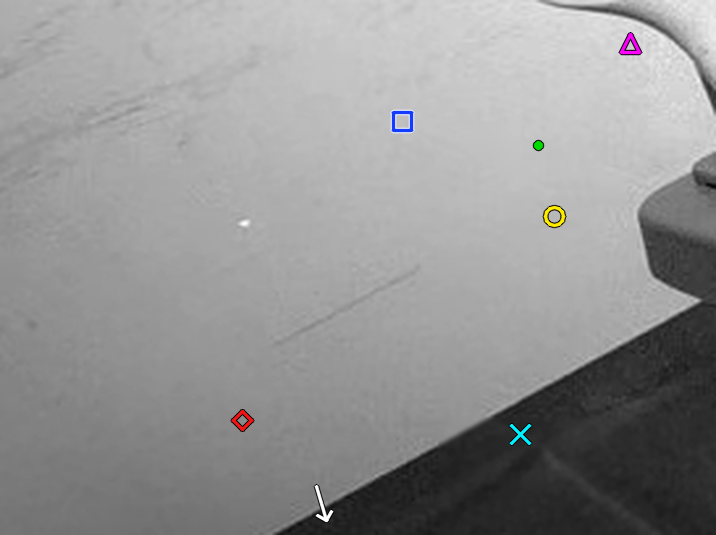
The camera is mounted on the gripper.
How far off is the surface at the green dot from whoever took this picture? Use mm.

approximately 784 mm

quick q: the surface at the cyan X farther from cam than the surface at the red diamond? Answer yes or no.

no

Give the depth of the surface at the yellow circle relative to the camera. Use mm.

approximately 804 mm

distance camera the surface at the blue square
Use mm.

approximately 737 mm

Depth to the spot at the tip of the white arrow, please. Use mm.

approximately 428 mm

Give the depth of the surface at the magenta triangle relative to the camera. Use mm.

approximately 794 mm

